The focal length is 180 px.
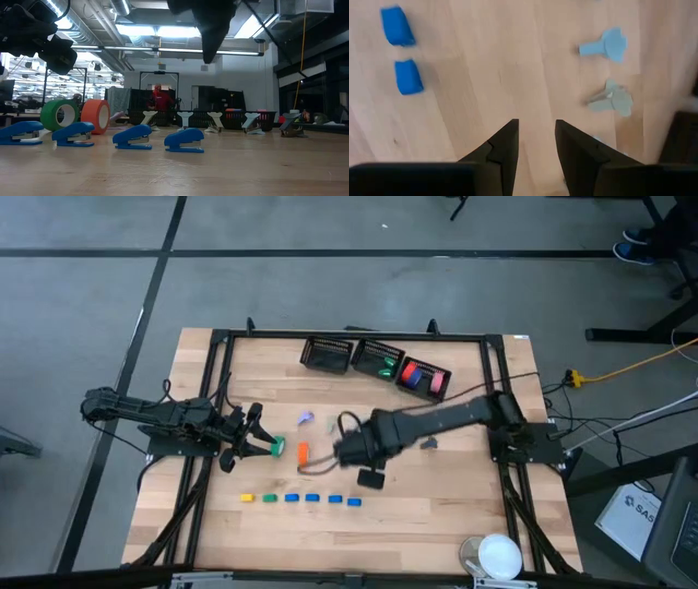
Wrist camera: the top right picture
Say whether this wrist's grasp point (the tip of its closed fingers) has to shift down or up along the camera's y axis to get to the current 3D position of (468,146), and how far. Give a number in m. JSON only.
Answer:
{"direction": "down", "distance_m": 0.047}

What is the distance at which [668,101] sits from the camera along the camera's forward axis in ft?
0.89

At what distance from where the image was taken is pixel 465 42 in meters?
0.21

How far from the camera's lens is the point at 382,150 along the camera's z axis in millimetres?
221

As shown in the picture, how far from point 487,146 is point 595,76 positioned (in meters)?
0.21

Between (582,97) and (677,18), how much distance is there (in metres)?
0.17

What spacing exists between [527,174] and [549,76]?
148 mm

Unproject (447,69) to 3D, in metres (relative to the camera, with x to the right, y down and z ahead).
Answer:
(-0.090, -0.034, 0.212)

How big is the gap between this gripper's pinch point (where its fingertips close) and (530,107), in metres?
0.13

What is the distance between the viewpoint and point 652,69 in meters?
0.26

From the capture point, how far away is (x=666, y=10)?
0.779ft

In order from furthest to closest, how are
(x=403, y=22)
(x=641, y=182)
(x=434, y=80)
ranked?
(x=434, y=80) → (x=403, y=22) → (x=641, y=182)

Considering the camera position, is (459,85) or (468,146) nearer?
(459,85)

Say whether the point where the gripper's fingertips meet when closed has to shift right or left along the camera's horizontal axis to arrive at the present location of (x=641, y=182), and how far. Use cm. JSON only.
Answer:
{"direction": "right", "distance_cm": 1.7}

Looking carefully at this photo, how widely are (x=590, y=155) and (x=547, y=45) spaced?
18.3cm

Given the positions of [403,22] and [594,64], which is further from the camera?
[594,64]

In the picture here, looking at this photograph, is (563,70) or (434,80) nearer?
(434,80)

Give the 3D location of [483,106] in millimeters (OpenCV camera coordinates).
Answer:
(-50, 11, 229)

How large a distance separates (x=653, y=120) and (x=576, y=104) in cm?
13.6

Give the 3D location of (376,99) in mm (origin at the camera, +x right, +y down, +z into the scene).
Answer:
(-172, 2, 206)

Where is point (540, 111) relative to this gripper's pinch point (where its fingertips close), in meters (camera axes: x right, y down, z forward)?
(0.014, 0.000, 0.134)

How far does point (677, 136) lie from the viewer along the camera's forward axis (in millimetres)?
281

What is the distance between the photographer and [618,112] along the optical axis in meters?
0.26

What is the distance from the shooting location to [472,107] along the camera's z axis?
0.23 metres

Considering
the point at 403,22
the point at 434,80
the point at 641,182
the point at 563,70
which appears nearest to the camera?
the point at 641,182

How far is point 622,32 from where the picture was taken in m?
0.23

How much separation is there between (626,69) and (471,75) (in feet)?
0.69
